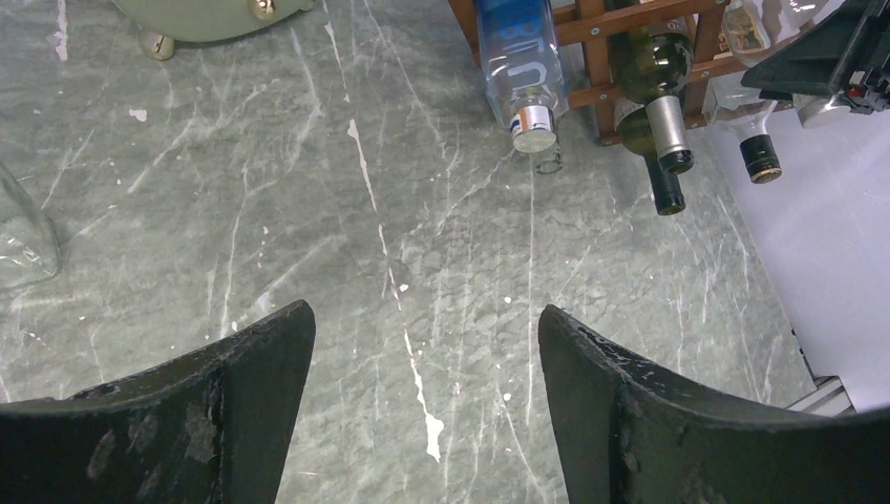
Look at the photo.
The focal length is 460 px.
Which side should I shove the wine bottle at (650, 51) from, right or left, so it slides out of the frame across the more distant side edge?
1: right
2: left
1
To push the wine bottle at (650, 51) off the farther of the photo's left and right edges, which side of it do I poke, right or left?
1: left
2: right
2
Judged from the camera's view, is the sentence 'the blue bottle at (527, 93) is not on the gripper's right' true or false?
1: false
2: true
1
